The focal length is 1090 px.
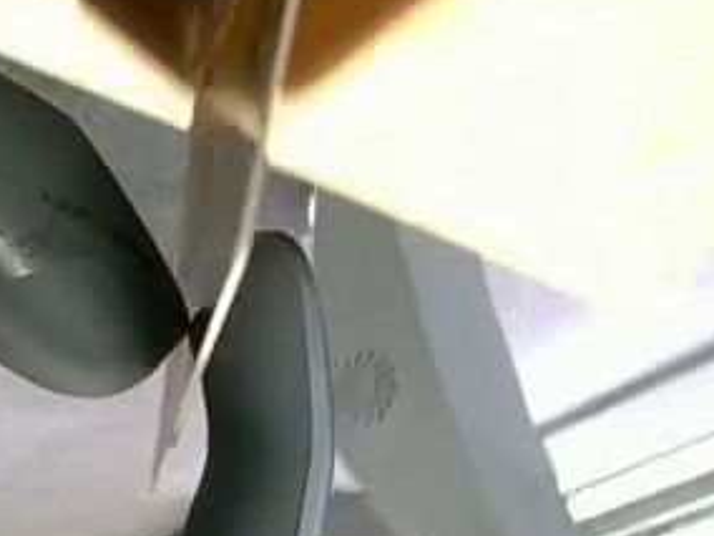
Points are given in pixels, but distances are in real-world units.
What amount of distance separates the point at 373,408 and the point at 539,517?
250 millimetres

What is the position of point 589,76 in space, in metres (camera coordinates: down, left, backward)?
(-0.074, -0.089, -0.457)

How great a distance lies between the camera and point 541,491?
1426 mm

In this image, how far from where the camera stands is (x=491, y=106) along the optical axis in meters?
0.45

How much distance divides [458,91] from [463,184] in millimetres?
74

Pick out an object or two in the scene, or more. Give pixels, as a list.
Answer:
- thin pale card [240,139]

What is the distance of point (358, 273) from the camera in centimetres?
152.5

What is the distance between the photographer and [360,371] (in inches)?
58.09

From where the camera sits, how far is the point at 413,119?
17.54 inches

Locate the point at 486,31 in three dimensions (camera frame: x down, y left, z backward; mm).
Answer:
(-84, -44, -412)

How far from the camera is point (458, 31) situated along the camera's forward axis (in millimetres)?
406

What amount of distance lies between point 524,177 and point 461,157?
0.05 m

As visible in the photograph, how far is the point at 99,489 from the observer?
3.32 m

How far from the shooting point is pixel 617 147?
51.5 centimetres

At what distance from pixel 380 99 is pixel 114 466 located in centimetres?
293.4
